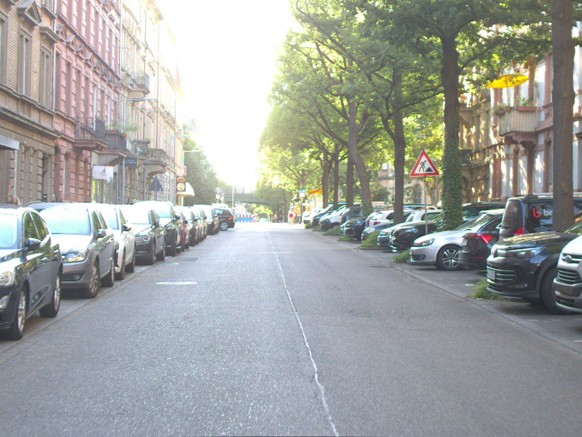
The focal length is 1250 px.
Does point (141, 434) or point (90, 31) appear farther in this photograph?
point (90, 31)

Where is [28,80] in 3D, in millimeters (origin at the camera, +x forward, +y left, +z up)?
(40678, 8581, 4495)

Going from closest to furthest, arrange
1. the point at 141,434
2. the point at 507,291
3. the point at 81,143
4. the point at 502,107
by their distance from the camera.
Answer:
the point at 141,434 → the point at 507,291 → the point at 81,143 → the point at 502,107

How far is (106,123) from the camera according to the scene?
60.4 metres

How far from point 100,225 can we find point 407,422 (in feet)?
40.4

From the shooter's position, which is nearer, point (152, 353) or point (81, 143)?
point (152, 353)

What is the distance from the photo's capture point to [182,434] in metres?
8.25

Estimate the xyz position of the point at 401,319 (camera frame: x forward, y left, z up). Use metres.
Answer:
(16.95, -1.49, -1.36)

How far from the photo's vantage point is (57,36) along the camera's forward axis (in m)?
45.6

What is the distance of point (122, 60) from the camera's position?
216 ft

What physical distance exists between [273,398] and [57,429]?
187 centimetres

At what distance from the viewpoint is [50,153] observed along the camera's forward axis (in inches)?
1736

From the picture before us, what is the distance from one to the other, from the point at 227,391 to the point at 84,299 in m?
9.39

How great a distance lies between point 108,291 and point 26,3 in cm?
2058

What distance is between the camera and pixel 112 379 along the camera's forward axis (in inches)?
420

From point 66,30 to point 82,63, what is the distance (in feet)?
15.3

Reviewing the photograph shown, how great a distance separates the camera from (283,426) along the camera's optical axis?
8.50 metres

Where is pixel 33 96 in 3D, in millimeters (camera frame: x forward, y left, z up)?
(40563, 8417, 3956)

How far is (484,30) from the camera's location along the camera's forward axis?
111ft

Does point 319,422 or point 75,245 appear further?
point 75,245

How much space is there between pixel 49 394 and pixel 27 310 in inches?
145

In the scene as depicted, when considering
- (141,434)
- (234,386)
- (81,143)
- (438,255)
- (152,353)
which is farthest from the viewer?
(81,143)

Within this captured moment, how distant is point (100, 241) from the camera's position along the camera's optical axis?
19733 mm
